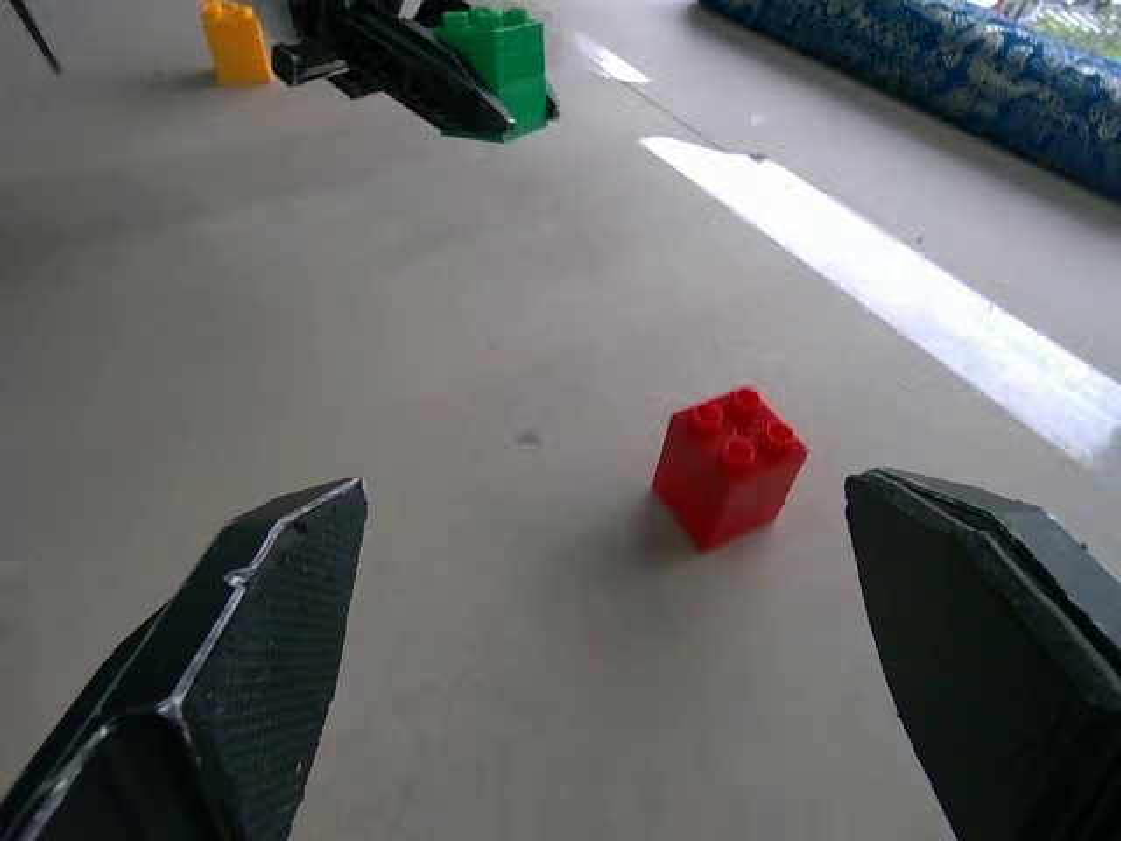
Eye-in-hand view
The real-world width of the red cube @ (729, 463) is close to 4.7 cm.
Comparing the red cube @ (729, 463) and the yellow cube @ (247, 70), the smaller distance from the camera belongs to the red cube.
